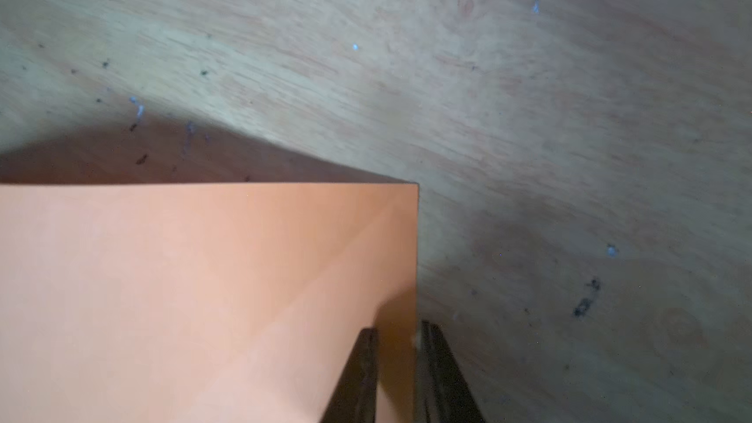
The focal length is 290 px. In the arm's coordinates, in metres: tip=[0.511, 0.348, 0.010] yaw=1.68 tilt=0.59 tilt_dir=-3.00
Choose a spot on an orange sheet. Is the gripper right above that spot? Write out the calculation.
Orange sheet: pixel (171, 301)
Going straight down, the gripper lands at: (394, 343)
Error right in the image ≈ -0.072 m
Error up in the image ≈ 0.012 m
Image right, in the arm's axes = (cos(yaw), sin(yaw)) = (cos(1.68), sin(1.68)) = (-0.109, 0.994)
Image up, in the arm's axes = (-sin(yaw), cos(yaw)) = (-0.994, -0.109)
Move = error right × image right + error up × image up = -0.072 × (-0.109, 0.994) + 0.012 × (-0.994, -0.109) = (-0.004, -0.073) m
Goal = tip + move = (0.511, 0.348) + (-0.004, -0.073) = (0.507, 0.275) m
Length of the move = √((-0.004)² + (-0.073)²) = 0.073 m
Lined up (within 0.02 m)? 0.073 ≥ 0.02, so no
